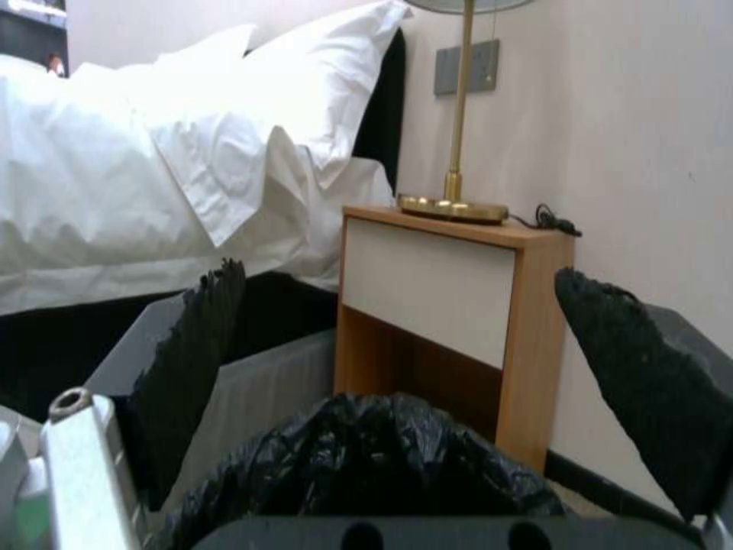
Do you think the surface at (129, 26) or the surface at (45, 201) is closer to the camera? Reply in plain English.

The surface at (45, 201), it seems.

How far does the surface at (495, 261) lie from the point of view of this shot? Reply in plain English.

It's roughly 584 mm from the lens.

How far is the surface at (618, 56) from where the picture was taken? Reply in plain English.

Depth: 745 mm.

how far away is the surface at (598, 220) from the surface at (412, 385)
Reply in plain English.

It's about 560 mm.

